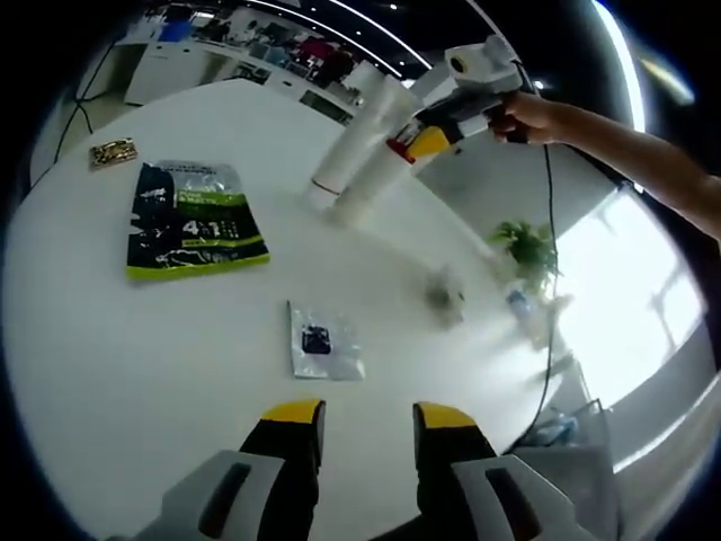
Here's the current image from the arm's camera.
Distance from the spot at pixel [430, 159] to the spot at pixel [403, 413] (mm)? About 2987 mm.
Distance from the spot at pixel [347, 256] to the spot at pixel [256, 189] (mm)? About 132 mm.
Distance from the spot at pixel [228, 134] to the spot at pixel [179, 331] (mm)? About 316 mm.
Pick the nearer of the spot at pixel [179, 331] and the spot at pixel [228, 134]. The spot at pixel [179, 331].
